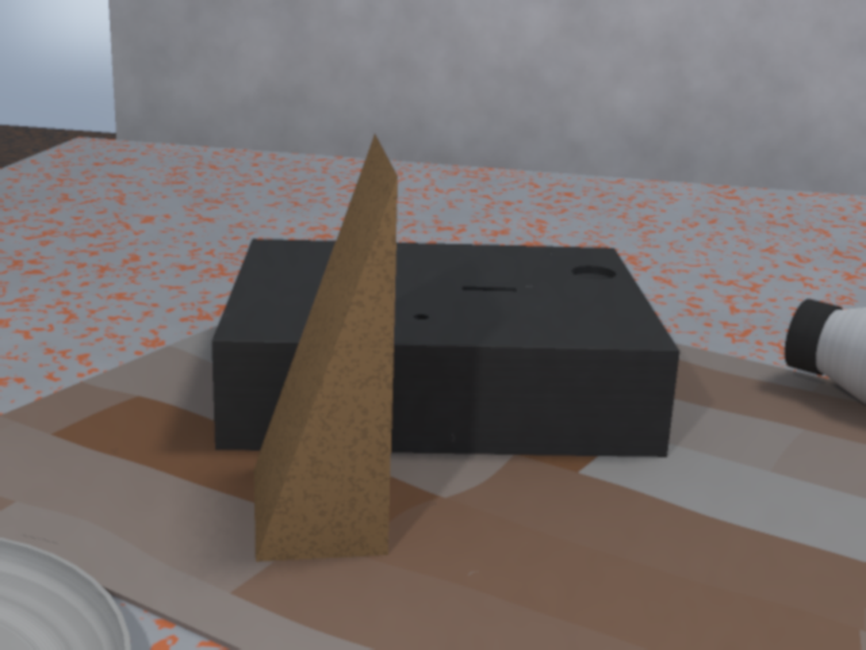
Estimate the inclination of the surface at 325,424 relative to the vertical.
0°

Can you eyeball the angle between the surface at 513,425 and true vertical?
0°

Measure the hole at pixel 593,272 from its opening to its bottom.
0.004 meters

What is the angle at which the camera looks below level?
20°

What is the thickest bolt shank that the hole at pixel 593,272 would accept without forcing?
0.019 meters

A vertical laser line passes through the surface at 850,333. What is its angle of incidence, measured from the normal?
56°

